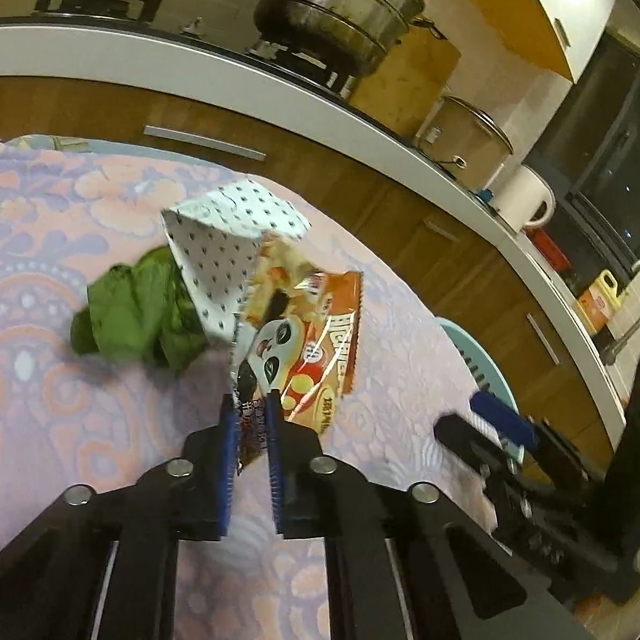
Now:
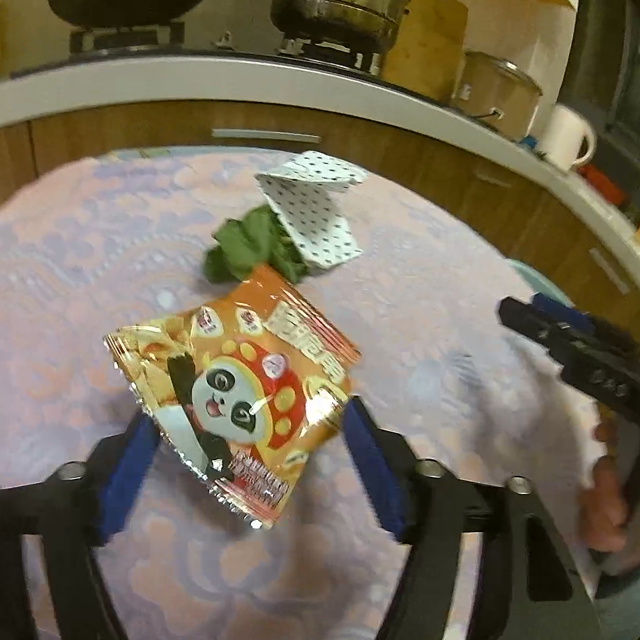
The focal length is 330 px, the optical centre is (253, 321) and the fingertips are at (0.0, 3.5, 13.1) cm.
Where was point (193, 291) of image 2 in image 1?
[57, 359]
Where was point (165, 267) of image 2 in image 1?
[32, 316]
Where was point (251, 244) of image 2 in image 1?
[136, 308]
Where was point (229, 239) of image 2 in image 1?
[105, 302]
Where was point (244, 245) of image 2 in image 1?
[126, 310]
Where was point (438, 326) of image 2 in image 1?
[360, 424]
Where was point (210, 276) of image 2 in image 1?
[75, 345]
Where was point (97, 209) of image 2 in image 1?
out of view
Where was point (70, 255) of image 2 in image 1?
out of view
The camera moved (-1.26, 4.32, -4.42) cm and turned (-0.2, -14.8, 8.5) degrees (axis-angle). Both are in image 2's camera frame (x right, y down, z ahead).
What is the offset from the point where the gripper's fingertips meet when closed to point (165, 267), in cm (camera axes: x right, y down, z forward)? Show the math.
Same point in image 1: (32, 316)
Lens distortion: too large to triangulate
Depth ≈ 19.7 cm
Right of the camera ≈ -5.4 cm
Down from the camera ≈ -3.4 cm
From the fingertips = (right, down, depth) - fingertips = (-5.4, -3.4, 19.7) - (0.0, 3.5, 13.1) = (-5.4, -6.9, 6.6) cm
Would closing now pinch that exact spot? no
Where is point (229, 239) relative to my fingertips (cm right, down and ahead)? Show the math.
Same point in image 1: (105, 302)
Lens distortion: small
Corrected for the turn = (105, 302) rotated by (0.2, 14.8, -8.5) degrees = (197, 317)
Parallax in y = 317 - 239 = 78 px
Pixels from centre = 317 - 321 = -4 px
Depth = (focal length * move down - pixels from centre * move ahead) / parallax = (330 * 4.32 - (-4) * (-4.42)) / 78 = (1425.6 - 17.68) / 78 = 1407.92 / 78 = 18.1 cm
Right of the camera = (x - centre x) * depth / focal length = (229 - 253) * 18.1 / 330 = -1.3 cm
Down from the camera = (y - centre y) * depth / focal length = (239 - 321) * 18.1 / 330 = -4.5 cm
From the fingertips = (right, down, depth) - fingertips = (-1.3, -4.5, 18.1) - (0.0, 3.5, 13.1) = (-1.3, -8.0, 5.0) cm
Would closing now pinch that exact spot? no
